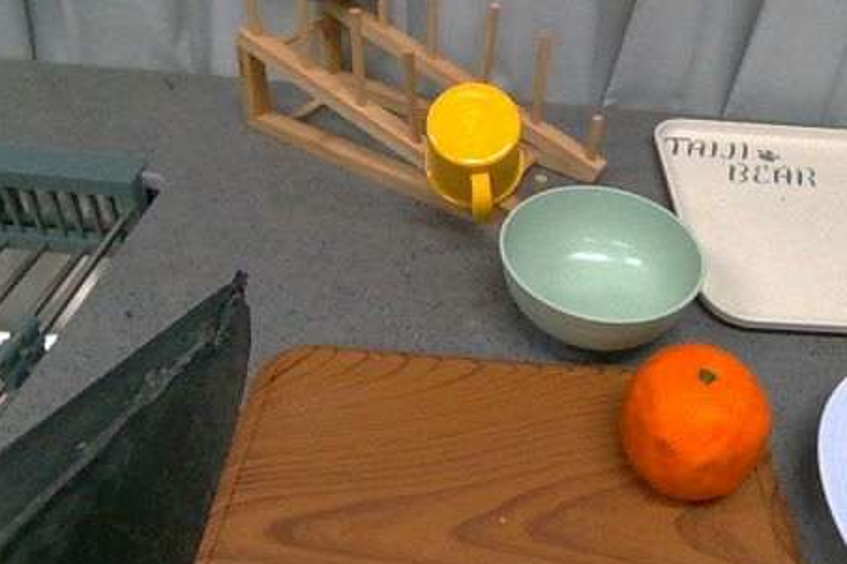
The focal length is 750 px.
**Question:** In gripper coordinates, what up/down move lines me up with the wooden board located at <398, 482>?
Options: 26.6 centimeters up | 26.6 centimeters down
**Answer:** 26.6 centimeters down

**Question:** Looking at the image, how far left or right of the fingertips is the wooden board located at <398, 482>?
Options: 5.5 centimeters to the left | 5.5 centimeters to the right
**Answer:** 5.5 centimeters to the left

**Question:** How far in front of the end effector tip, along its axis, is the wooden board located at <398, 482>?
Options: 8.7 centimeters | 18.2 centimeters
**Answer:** 18.2 centimeters

